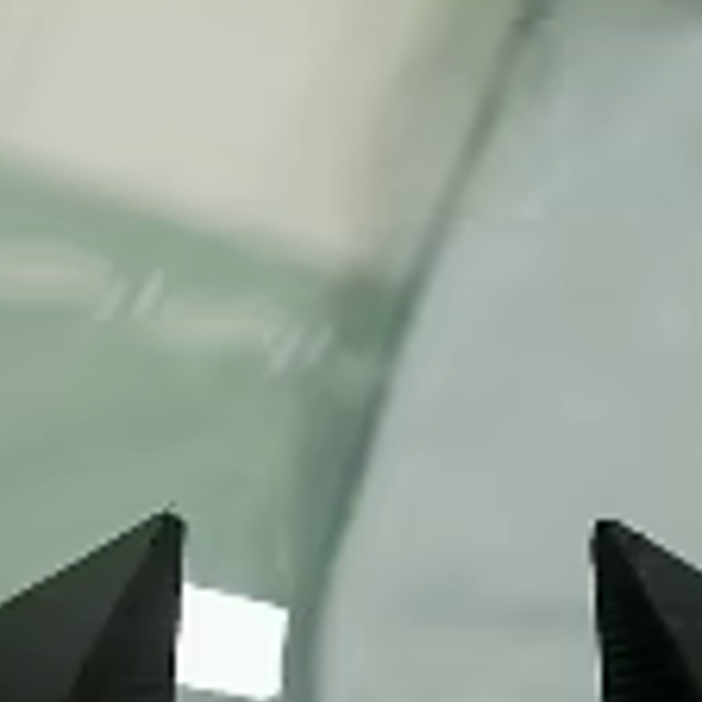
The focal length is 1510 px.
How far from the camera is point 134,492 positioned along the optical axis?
0.890 ft

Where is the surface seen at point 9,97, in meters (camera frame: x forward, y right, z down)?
(0.228, -0.051, -0.038)

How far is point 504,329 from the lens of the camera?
28.4 cm

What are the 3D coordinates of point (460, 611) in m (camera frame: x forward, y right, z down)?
(0.314, 0.023, 0.054)

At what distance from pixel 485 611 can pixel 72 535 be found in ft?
0.306

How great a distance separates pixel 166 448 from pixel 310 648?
0.062m

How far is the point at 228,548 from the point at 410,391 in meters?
0.045

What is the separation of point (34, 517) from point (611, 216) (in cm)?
11.8

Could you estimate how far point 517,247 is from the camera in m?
0.276

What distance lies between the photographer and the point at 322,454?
0.925ft

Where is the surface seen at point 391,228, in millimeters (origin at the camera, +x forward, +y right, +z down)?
(264, 7, -21)

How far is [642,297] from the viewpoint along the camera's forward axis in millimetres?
292

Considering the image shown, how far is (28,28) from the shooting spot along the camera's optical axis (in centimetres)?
22.4

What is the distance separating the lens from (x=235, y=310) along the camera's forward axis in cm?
26.1

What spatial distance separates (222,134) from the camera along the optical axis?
0.244 metres

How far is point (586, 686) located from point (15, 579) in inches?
5.38

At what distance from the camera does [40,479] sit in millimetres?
263

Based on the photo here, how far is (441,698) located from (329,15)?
0.156 m
